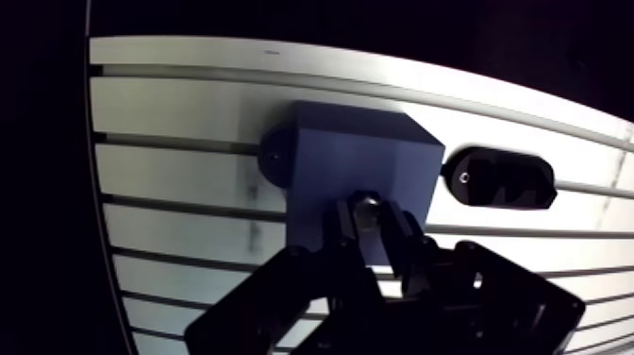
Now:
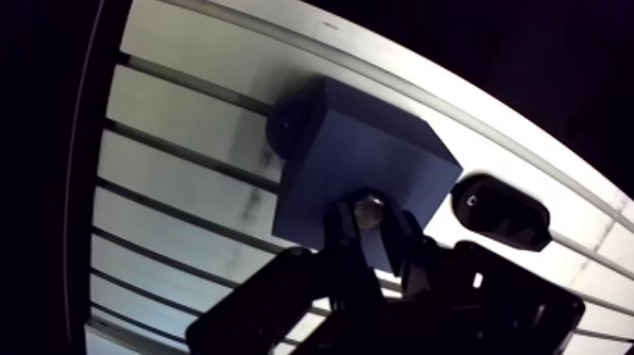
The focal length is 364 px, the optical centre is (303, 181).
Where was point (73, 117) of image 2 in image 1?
[74, 200]
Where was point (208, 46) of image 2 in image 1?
[171, 106]
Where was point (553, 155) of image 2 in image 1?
[539, 107]
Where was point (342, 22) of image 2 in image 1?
[282, 45]
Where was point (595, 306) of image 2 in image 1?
[630, 240]
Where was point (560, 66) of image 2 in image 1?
[521, 16]
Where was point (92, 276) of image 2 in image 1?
[135, 334]
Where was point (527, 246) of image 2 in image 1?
[533, 206]
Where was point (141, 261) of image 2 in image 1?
[174, 311]
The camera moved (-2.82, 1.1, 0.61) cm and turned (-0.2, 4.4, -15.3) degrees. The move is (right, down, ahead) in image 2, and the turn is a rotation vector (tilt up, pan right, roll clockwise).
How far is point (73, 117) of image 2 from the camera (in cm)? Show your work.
Same point in image 1: (74, 200)
Lens distortion: too large to triangulate
Depth ≈ 23.1 cm
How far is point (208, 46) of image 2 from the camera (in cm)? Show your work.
Same point in image 1: (171, 106)
Lens distortion: too large to triangulate
Depth ≈ 21.4 cm
